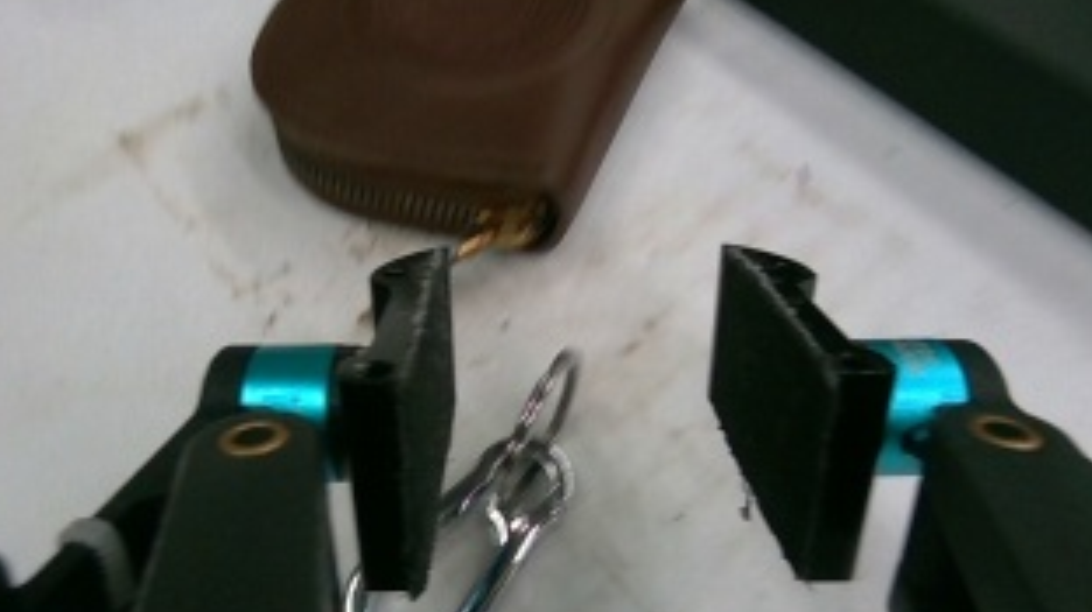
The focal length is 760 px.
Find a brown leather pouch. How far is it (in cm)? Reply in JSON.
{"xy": [456, 47], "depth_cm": 17.0}
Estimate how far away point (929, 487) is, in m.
0.075
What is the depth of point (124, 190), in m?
0.183
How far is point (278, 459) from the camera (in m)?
0.072
